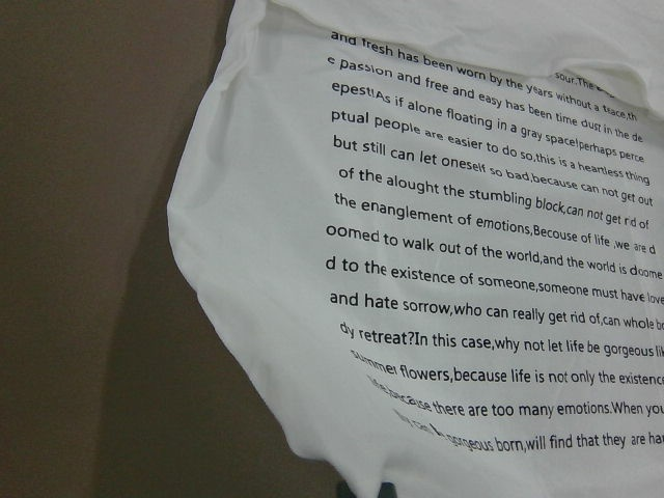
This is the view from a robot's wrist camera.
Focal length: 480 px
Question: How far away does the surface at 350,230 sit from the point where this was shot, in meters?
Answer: About 0.318 meters

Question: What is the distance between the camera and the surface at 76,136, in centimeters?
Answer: About 28.0 centimeters

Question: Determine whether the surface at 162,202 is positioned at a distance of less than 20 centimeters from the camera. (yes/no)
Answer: No

